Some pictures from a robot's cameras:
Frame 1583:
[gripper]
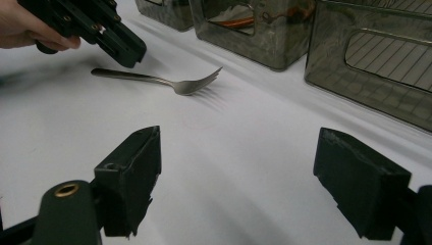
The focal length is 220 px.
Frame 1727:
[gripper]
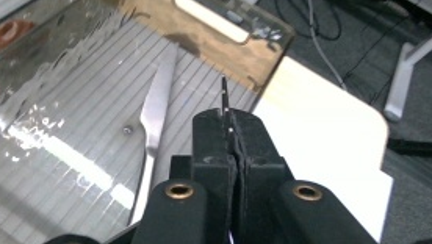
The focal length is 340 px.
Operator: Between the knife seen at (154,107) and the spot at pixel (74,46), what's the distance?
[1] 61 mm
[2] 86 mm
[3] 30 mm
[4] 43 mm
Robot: [2] 86 mm
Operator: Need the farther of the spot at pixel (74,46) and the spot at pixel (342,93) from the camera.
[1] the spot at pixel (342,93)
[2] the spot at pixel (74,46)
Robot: [1] the spot at pixel (342,93)
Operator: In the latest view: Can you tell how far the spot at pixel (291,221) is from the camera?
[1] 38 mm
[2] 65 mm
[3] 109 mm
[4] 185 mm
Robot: [2] 65 mm
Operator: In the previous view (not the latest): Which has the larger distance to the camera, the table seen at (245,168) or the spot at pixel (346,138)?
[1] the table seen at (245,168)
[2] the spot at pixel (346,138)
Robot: [1] the table seen at (245,168)
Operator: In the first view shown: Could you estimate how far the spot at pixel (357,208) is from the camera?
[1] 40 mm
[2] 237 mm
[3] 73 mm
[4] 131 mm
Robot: [3] 73 mm
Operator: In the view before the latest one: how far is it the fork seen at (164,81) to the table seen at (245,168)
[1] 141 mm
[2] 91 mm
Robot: [1] 141 mm
